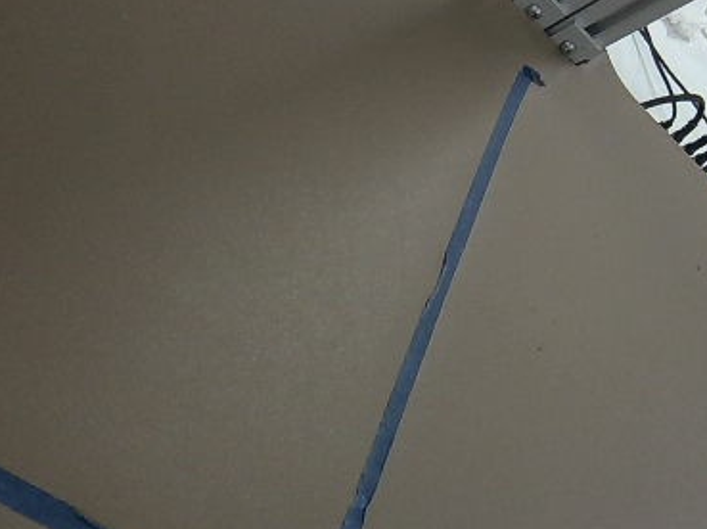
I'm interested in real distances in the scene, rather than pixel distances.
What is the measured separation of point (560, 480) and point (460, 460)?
70 millimetres

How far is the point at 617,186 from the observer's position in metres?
0.56

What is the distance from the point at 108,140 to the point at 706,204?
1.401 feet

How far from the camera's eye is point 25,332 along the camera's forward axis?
1.079 feet

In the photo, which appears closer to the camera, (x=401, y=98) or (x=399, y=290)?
(x=399, y=290)

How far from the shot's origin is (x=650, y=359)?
534 mm

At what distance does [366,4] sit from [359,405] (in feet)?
0.69

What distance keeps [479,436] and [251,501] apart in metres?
0.13

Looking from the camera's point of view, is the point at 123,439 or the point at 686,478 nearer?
the point at 123,439

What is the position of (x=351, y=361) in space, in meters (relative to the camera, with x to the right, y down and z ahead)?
(-0.001, 0.044, 0.407)

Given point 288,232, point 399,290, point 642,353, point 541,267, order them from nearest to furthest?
point 288,232 < point 399,290 < point 541,267 < point 642,353

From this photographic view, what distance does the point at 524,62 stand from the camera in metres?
0.53

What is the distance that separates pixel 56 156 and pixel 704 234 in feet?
1.44

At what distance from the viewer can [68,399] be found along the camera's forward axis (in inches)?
13.04

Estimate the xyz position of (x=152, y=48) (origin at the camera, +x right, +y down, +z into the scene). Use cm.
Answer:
(-8.6, -9.2, 38.7)

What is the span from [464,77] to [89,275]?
0.25 metres

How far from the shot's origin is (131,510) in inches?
13.17

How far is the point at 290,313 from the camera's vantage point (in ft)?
1.29

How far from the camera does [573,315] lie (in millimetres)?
503

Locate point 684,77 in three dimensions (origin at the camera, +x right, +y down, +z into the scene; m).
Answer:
(0.313, -0.176, 0.817)

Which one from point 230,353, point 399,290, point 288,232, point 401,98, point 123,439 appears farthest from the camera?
point 401,98

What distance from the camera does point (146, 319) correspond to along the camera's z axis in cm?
35.6

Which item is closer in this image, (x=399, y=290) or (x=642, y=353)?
(x=399, y=290)
